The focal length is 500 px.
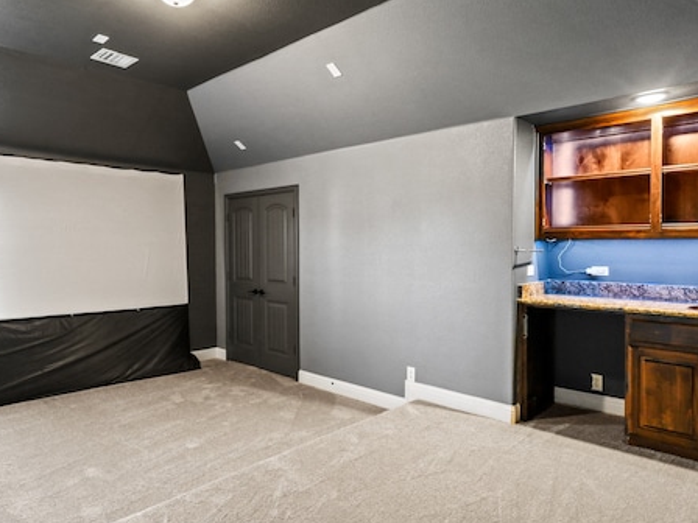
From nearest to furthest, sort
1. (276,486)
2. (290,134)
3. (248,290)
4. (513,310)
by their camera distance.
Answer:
(276,486), (513,310), (290,134), (248,290)

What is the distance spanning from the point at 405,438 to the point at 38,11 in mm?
3524

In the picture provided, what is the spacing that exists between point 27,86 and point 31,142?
0.75 meters

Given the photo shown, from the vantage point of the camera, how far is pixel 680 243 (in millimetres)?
3829

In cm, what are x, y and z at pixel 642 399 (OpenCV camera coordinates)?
(182, 87, 331)

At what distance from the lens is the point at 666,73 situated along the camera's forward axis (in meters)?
3.05

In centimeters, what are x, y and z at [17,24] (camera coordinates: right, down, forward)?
(-209, -150, 298)

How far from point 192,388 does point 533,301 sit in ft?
10.5

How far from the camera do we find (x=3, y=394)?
13.7ft

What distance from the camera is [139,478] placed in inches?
113

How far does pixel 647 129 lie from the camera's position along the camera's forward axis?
3767mm

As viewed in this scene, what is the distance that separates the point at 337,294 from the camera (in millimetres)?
4793

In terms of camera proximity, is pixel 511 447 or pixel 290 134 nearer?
pixel 511 447

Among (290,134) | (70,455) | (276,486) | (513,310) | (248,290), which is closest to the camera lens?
(276,486)

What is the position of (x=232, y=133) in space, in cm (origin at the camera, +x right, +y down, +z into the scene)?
(-119, -131, 500)

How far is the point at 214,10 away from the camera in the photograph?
294 cm

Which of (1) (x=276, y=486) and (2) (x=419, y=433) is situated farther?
(2) (x=419, y=433)

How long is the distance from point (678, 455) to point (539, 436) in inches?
29.9

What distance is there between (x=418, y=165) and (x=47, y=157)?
3.48 meters

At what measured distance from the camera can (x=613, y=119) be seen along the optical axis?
367cm

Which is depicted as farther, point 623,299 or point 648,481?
point 623,299

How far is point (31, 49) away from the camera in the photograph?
11.0 feet

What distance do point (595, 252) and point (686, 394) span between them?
1.33 metres
